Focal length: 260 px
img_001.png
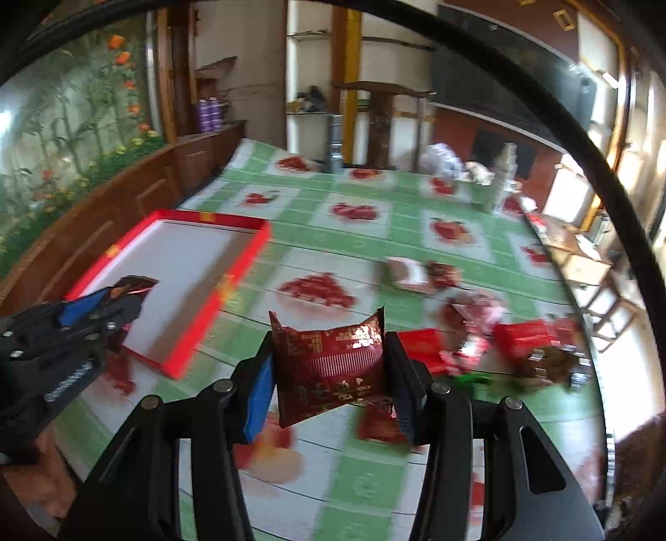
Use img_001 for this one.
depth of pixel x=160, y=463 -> 4 centimetres
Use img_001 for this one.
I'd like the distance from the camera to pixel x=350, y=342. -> 10 centimetres
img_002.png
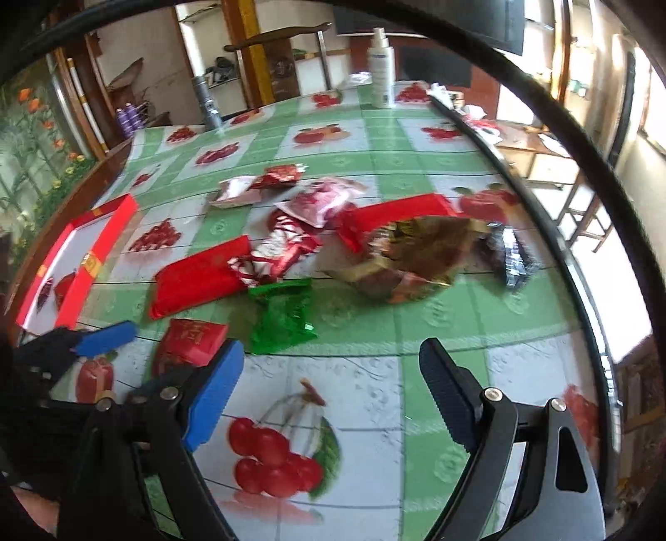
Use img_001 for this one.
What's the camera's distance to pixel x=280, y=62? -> 120 centimetres
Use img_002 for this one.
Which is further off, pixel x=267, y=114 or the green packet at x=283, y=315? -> pixel x=267, y=114
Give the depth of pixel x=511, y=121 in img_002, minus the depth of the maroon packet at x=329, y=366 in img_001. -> 124 centimetres
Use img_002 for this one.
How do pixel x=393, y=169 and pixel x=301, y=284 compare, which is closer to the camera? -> pixel x=301, y=284
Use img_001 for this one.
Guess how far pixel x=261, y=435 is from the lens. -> 18 centimetres
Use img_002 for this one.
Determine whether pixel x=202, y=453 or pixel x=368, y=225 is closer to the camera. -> pixel x=202, y=453
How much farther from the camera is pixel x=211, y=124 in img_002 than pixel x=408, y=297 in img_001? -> 19 centimetres
